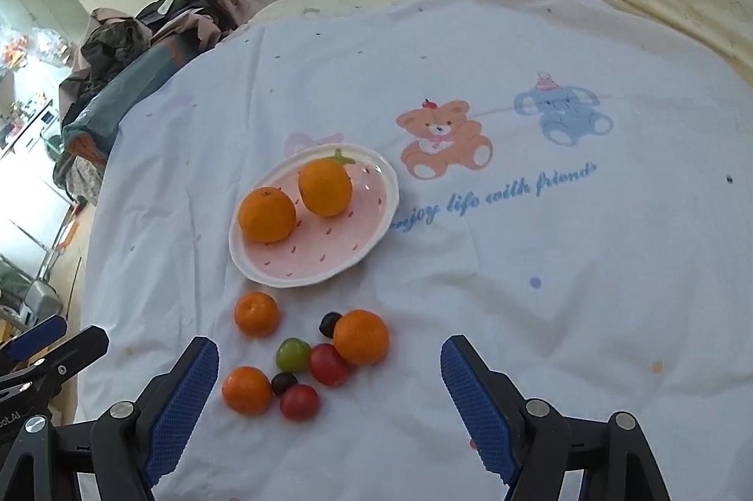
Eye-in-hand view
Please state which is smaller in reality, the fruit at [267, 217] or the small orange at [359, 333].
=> the small orange
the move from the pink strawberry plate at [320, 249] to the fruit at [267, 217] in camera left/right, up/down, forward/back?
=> left 5.5 cm, then up 3.4 cm, then back 0.7 cm
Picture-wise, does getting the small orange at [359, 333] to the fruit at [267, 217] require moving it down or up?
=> up
